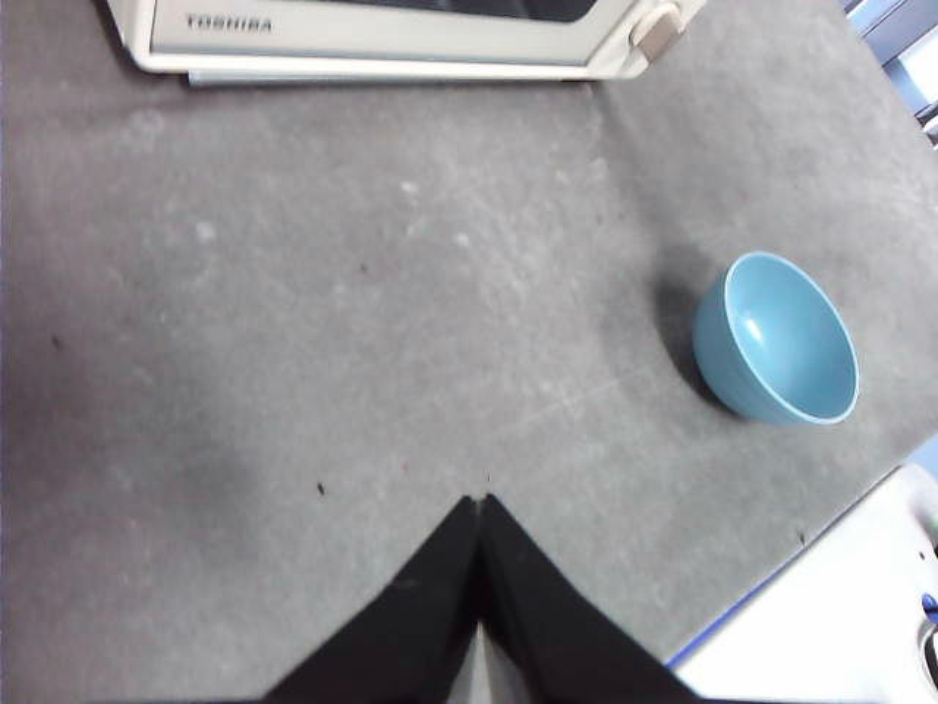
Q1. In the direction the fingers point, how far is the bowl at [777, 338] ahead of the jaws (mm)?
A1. Approximately 363 millimeters

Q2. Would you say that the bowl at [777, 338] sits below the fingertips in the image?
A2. No

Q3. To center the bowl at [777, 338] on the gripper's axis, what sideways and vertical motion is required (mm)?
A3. 219 millimeters right, 92 millimeters down

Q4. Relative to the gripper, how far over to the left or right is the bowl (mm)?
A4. 219 millimeters right

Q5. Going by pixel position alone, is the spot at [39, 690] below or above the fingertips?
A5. Below

